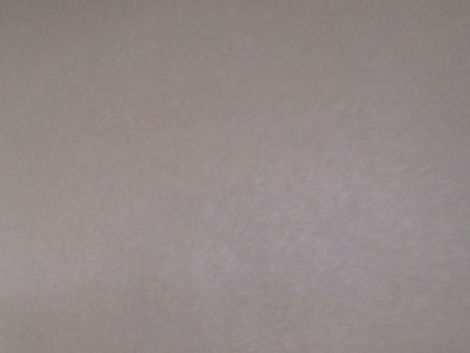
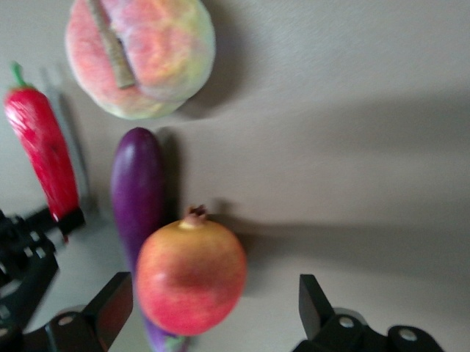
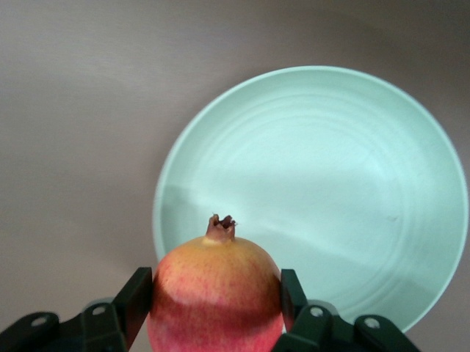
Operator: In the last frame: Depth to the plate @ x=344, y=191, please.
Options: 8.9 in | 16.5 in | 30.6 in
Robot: 8.9 in
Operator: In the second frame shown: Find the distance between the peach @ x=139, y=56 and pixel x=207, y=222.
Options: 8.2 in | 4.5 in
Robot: 4.5 in
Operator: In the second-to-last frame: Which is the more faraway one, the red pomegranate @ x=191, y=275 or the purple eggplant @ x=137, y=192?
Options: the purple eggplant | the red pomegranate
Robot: the purple eggplant
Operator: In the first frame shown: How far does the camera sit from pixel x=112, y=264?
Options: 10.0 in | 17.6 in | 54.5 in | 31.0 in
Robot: 10.0 in
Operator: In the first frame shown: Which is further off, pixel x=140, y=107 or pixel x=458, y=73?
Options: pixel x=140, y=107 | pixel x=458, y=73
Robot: pixel x=140, y=107
